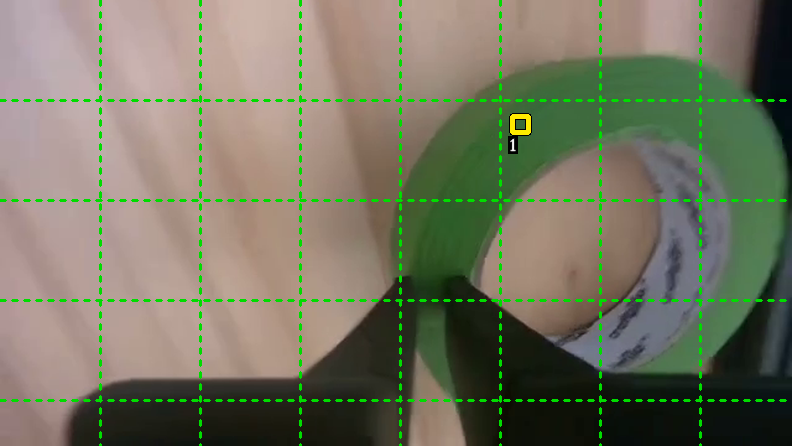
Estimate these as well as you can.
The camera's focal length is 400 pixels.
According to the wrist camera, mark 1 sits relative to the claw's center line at 4.5 cm up.
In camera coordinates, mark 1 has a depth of 9.2 cm.
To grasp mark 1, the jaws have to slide right.
